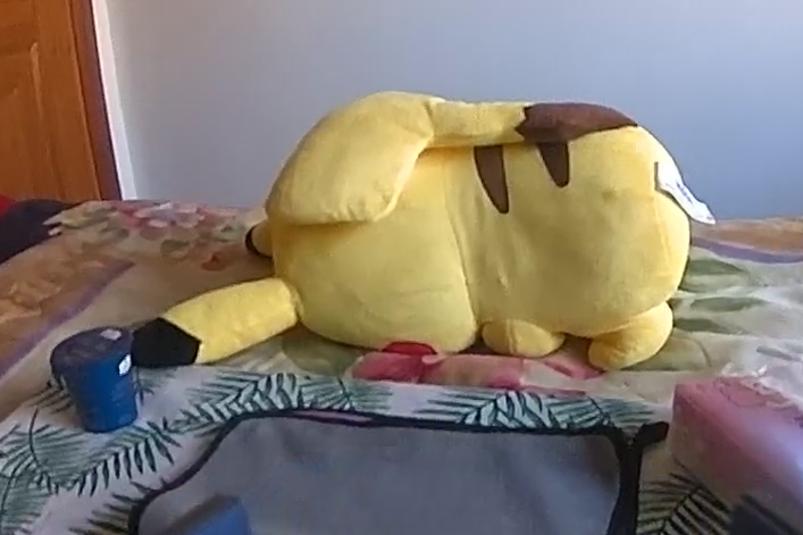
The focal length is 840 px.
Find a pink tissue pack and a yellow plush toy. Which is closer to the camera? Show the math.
Pink tissue pack: pixel (784, 436), depth ≈ 46.9 cm
Yellow plush toy: pixel (431, 222), depth ≈ 73.2 cm
Depths: 46.9 < 73.2
Closer: pink tissue pack
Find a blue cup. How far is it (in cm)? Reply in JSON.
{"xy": [90, 365], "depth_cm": 58.8}
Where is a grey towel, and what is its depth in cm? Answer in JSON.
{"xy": [354, 503], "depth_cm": 51.8}
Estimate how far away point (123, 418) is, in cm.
61.8
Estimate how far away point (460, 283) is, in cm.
73.9
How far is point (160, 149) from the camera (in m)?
2.008
